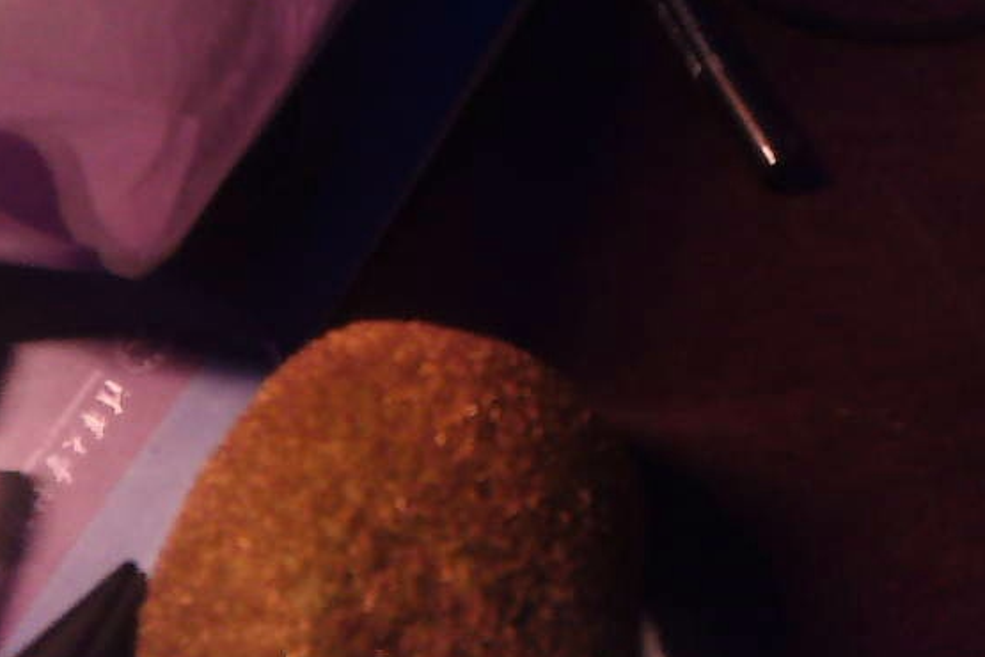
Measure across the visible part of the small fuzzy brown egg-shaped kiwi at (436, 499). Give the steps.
Physical size ≈ 4.9 cm
Edge pixels: (187, 499), (632, 499)
Apparent size = 632 - 187 = 445 px
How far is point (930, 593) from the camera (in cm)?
11.8
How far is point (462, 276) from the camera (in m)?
0.15
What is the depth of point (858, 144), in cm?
15.1
